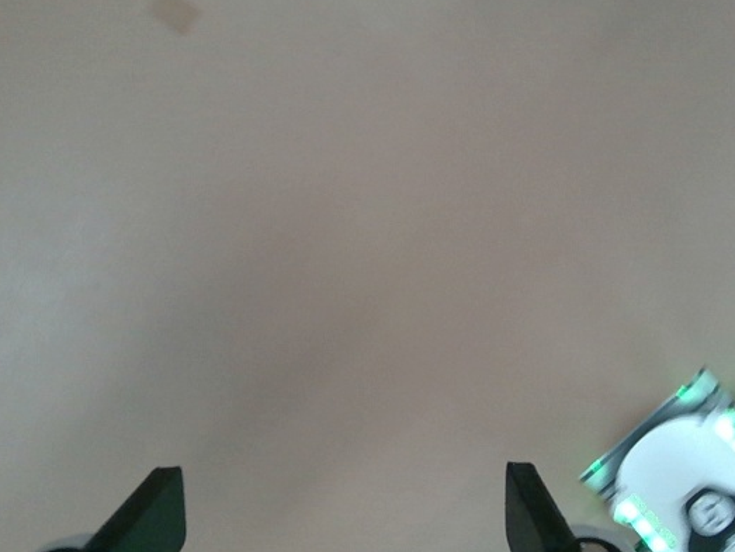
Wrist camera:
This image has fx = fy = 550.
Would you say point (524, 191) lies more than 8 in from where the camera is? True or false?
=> True
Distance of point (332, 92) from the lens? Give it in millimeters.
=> 438 mm
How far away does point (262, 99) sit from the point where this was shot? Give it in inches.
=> 17.0 in
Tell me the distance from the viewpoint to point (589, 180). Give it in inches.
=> 19.8 in
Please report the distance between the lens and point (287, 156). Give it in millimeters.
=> 453 mm
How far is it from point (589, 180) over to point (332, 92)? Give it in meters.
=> 0.252 m
